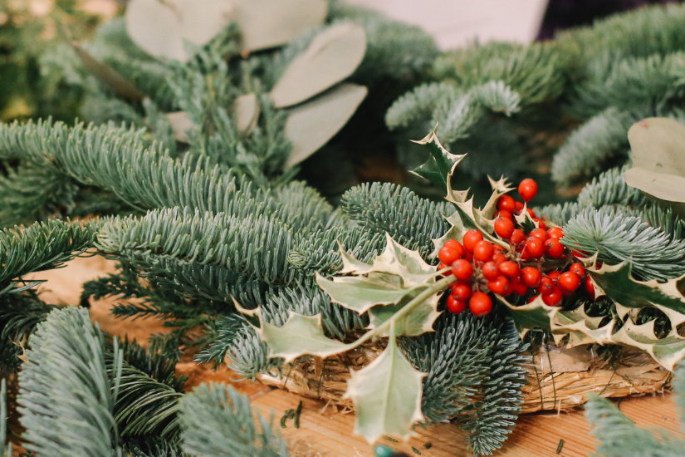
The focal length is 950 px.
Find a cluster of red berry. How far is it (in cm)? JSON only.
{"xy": [511, 261], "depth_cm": 51.9}
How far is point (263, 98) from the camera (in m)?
0.717
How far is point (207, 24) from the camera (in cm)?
75.6
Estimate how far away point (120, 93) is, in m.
0.767
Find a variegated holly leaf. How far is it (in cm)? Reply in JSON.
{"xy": [386, 395], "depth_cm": 45.9}
